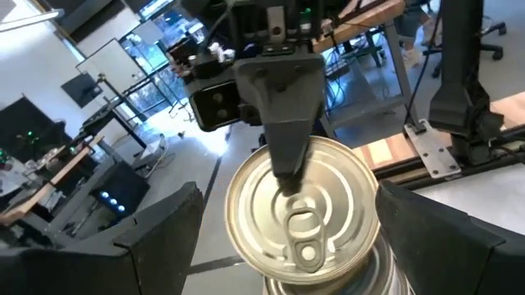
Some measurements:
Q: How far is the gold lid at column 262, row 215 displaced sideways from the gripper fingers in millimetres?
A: left 11
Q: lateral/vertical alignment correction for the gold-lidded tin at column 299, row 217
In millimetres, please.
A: right 8 / down 25
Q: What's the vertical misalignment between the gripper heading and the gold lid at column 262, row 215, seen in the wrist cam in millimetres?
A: down 26
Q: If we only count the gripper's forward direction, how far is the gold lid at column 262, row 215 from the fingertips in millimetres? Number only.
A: 26
